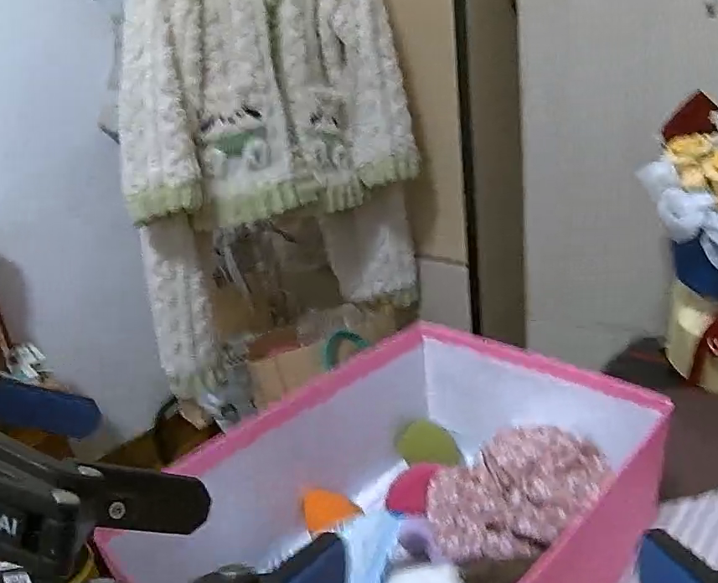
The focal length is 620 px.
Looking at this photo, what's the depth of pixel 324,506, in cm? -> I'd estimate 39.9 centimeters.
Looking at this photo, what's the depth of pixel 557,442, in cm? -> I'd estimate 33.2 centimeters.
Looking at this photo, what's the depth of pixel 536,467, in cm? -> I'd estimate 32.3 centimeters.
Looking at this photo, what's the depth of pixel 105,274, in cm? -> I'd estimate 154.7 centimeters.
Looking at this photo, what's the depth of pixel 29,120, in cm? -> I'd estimate 132.0 centimeters.
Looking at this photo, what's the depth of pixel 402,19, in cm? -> I'd estimate 118.7 centimeters.
